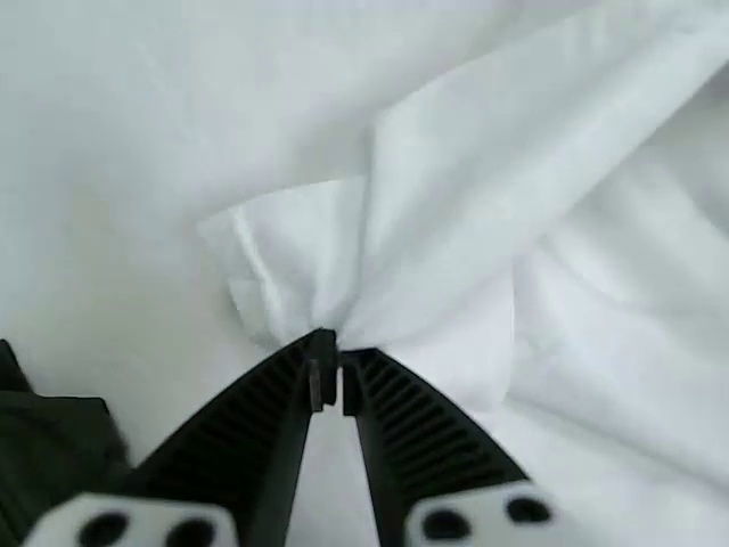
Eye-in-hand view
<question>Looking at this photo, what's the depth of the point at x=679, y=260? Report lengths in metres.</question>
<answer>~0.180 metres</answer>
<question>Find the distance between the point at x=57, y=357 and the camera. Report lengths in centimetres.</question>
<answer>~23.7 centimetres</answer>
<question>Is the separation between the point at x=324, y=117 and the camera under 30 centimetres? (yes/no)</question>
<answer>yes</answer>
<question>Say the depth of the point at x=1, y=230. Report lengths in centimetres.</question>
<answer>~23.5 centimetres</answer>
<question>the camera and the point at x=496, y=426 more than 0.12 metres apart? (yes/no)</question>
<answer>yes</answer>
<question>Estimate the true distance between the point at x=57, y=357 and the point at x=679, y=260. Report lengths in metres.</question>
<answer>~0.260 metres</answer>
